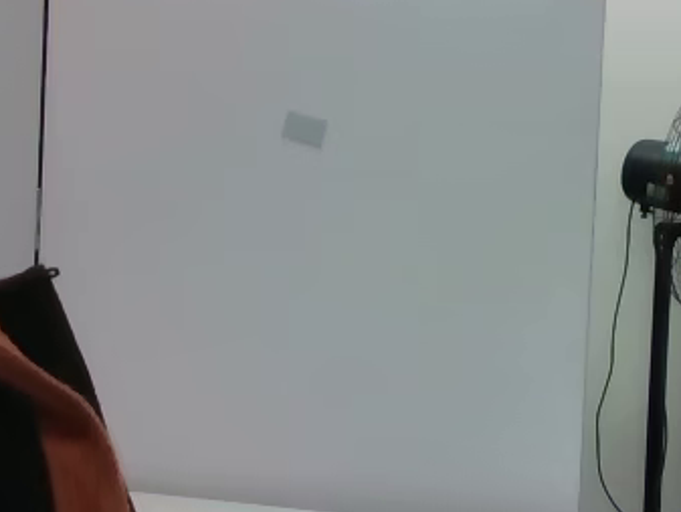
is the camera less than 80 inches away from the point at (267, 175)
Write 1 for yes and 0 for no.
1
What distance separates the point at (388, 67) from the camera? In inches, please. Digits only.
32.7
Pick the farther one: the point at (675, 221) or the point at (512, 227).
point at (675, 221)
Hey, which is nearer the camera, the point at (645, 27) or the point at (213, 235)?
point at (213, 235)
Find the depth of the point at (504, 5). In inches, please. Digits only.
31.7
